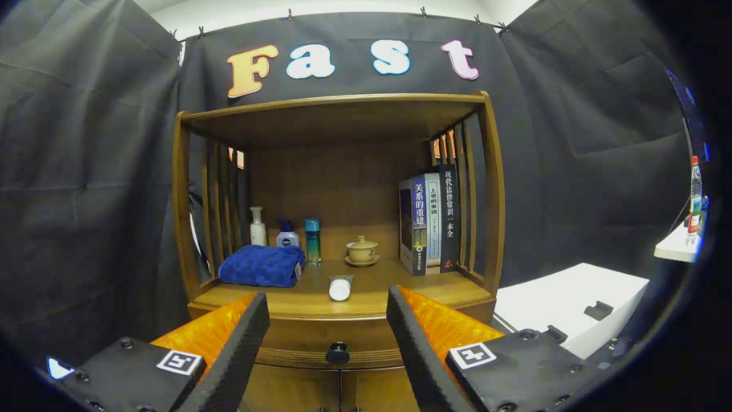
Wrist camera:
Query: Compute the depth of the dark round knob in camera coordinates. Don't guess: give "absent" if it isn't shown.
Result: About 15.6 inches from the camera.
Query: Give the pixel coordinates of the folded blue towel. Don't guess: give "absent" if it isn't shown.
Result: column 261, row 265
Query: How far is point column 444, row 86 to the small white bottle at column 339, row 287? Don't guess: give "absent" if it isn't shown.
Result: It's about 38.6 inches.
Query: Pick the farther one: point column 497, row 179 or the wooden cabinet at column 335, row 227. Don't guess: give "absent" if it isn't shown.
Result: The wooden cabinet at column 335, row 227 lies farther out.
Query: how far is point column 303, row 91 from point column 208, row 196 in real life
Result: Looks like 27.0 inches.
